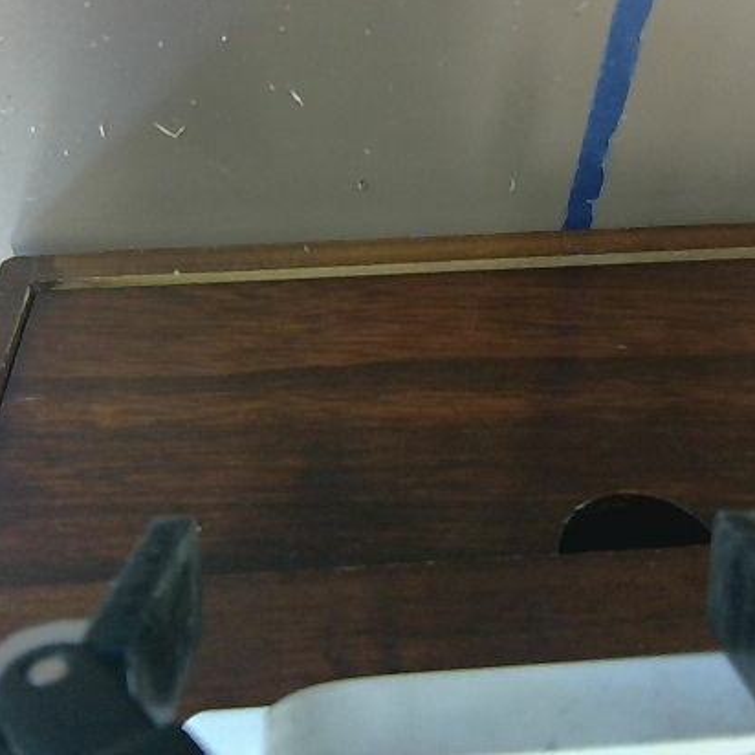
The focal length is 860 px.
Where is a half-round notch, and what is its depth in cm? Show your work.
Pixel: (634, 523)
Edges: (562, 526), (699, 518)
Size in pixels = √((699 − 562)² + (526 − 518)²) = 137 px
Real size ≈ 3.3 cm
Depth = focal length × real size ÷ size in pixels = 860 × 3.3 ÷ 137 = 20.7 cm
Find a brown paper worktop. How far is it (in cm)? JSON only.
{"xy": [341, 57], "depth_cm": 22.9}
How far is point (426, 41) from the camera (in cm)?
22.7
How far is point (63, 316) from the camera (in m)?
0.254
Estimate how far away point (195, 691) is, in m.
0.170
